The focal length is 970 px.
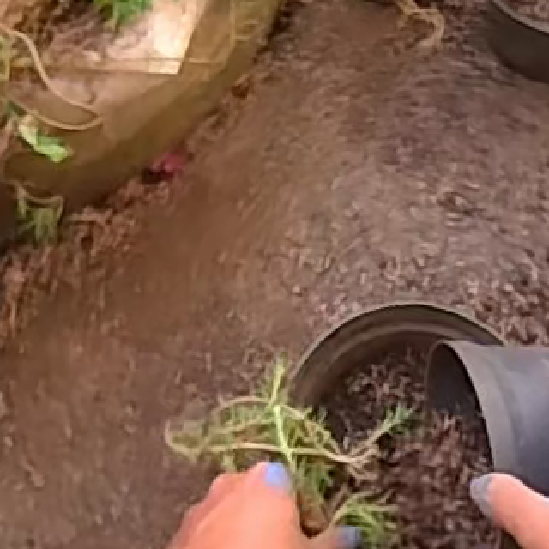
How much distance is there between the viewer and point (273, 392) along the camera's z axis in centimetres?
60.7

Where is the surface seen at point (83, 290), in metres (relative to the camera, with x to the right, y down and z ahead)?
(-0.148, 0.011, 0.783)

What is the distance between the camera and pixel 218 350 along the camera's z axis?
0.761m

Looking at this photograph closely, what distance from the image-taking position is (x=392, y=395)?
2.183 feet

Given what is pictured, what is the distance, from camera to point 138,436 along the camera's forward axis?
748 millimetres

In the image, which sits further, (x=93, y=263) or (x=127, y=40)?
(x=93, y=263)

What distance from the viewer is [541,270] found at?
0.758 metres

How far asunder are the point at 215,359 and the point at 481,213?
24.0 centimetres

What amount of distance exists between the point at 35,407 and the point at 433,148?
0.370 metres

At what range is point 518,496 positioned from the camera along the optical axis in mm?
440

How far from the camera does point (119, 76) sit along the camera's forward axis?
602 millimetres

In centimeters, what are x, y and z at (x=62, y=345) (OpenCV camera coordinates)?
(-16.0, 5.3, 76.9)

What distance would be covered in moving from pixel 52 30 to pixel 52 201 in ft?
0.460

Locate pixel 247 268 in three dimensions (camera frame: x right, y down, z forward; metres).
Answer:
(-0.020, -0.005, 0.778)

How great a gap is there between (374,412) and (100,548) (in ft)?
0.728

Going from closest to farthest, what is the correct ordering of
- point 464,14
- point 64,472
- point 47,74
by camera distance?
point 47,74, point 64,472, point 464,14

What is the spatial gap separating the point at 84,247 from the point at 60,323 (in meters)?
0.063

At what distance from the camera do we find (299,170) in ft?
2.631

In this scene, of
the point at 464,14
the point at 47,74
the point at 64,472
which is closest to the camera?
the point at 47,74

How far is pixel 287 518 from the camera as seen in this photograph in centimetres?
53.7

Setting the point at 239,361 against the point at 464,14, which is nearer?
the point at 239,361
